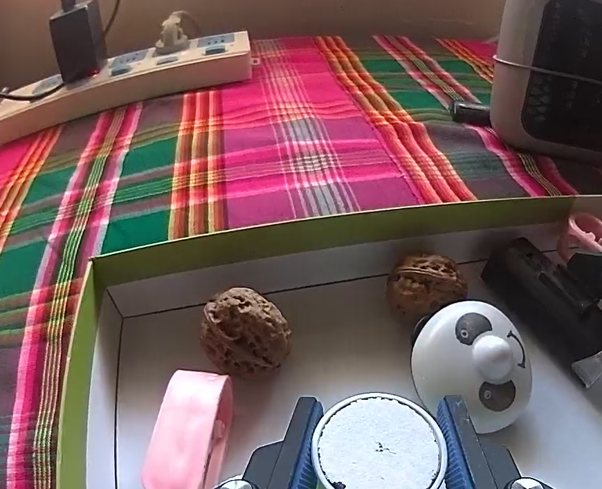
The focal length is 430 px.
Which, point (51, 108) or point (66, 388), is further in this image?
point (51, 108)

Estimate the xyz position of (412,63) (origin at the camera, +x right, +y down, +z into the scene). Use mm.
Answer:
(99, -175, 372)

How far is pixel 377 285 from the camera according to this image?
17.0 cm

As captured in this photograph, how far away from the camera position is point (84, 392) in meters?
0.116

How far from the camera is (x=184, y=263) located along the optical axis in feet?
0.501

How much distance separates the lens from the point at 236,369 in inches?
5.20

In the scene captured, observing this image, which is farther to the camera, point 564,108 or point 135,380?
point 564,108

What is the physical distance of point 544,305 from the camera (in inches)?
5.50

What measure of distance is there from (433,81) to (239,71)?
16.3 cm

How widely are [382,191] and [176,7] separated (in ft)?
1.308

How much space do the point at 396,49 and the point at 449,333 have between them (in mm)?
363

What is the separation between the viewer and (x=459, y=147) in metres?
0.255

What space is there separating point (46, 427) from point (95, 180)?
6.22 inches

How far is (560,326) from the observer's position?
13.1 cm

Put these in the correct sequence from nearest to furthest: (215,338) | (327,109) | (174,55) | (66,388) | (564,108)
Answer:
(66,388), (215,338), (564,108), (327,109), (174,55)

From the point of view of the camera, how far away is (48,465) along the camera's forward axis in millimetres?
122

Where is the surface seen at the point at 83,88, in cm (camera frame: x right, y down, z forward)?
(-18.7, -13.5, 31.1)
